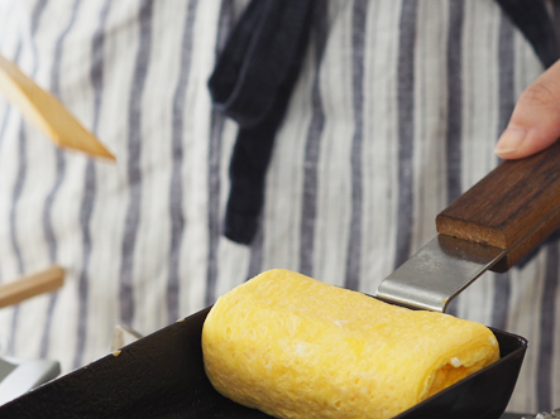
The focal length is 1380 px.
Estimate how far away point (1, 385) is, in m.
0.717
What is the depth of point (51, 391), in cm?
55.6
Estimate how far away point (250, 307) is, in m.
0.611
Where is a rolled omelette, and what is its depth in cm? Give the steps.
Location: (334, 354)
Endpoints: (202, 343), (493, 361)
Size in the image = √((493 - 202)² + (361 - 343)²) = 292 px
Real size ≈ 12.5 cm
Distance = focal length × real size / size in the image = 1380 × 12.5 / 292 = 59.1 cm
